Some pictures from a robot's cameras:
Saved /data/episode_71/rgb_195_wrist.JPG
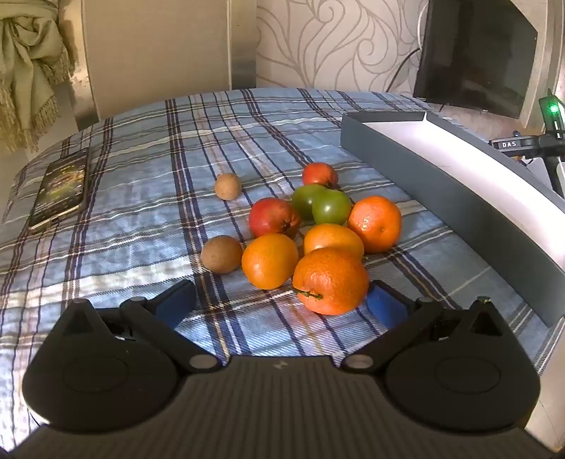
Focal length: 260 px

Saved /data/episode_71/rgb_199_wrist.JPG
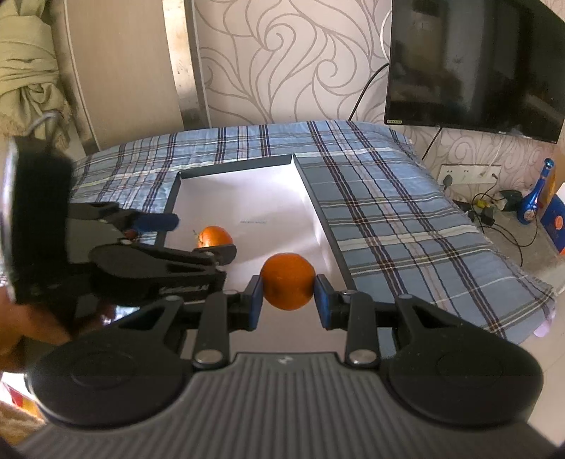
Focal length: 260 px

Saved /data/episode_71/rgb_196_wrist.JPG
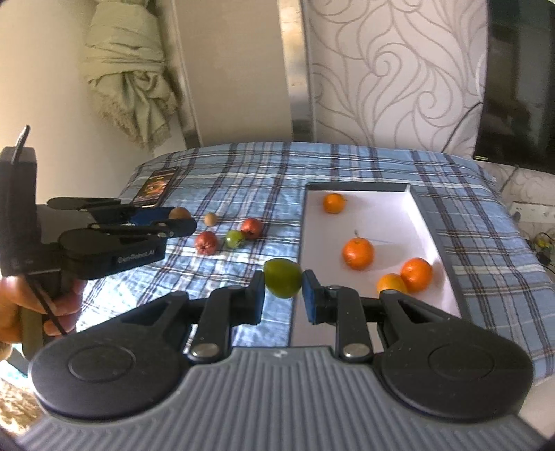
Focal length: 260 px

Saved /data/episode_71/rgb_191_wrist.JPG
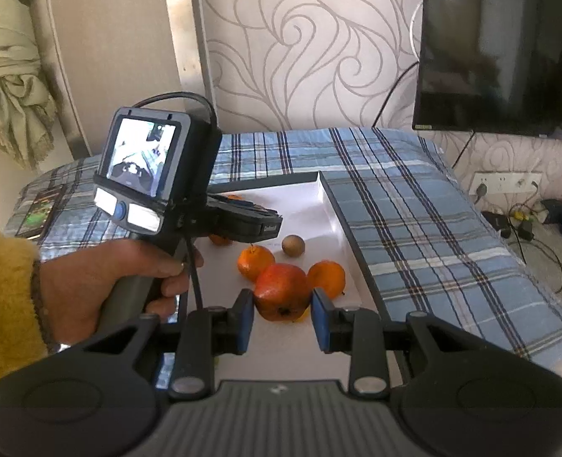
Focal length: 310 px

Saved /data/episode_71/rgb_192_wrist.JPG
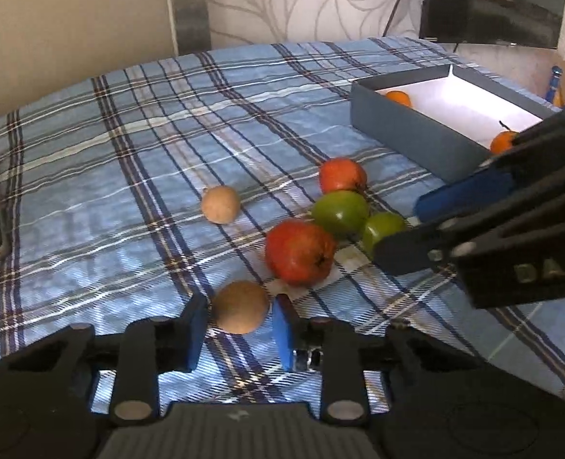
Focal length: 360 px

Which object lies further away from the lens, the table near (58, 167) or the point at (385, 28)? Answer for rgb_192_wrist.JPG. the point at (385, 28)
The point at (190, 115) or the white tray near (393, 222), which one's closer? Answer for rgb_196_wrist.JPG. the white tray near (393, 222)
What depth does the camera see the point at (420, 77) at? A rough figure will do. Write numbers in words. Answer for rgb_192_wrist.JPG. three hundred forty-seven millimetres
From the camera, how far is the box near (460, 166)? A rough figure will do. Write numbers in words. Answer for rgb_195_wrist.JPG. two hundred ninety-five millimetres
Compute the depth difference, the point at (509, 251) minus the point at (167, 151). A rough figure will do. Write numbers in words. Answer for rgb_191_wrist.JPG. one hundred seventy millimetres
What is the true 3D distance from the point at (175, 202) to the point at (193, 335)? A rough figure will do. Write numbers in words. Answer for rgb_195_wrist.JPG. one hundred thirty-one millimetres
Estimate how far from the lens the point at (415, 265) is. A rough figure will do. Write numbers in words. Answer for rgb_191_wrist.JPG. three hundred thirty-seven millimetres
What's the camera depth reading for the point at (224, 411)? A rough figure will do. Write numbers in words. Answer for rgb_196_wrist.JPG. thirty-seven millimetres
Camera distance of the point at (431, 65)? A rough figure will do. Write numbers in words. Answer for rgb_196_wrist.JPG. five hundred thirteen millimetres
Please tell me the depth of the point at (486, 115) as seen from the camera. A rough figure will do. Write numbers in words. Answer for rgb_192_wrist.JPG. three hundred forty-seven millimetres
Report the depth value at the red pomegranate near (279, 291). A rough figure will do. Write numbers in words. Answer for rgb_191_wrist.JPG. one hundred thirty-seven millimetres
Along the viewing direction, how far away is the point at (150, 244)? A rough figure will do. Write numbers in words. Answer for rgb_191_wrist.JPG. two hundred two millimetres
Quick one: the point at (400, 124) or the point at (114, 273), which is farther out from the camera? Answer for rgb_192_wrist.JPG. the point at (400, 124)
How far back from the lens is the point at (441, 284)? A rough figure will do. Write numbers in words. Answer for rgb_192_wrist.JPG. one hundred eighty-six millimetres
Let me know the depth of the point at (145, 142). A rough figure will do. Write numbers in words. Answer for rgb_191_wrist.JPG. one hundred ninety millimetres
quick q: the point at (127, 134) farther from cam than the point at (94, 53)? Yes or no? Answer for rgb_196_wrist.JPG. yes
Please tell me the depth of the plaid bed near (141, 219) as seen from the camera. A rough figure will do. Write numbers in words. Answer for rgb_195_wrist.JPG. two hundred four millimetres
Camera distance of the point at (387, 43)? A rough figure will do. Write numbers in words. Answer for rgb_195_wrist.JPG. five hundred eighty-two millimetres
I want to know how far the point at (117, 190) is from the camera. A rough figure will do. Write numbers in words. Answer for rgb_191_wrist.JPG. one hundred ninety-seven millimetres
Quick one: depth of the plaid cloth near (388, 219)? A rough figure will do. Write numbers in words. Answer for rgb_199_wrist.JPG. three hundred twenty-five millimetres
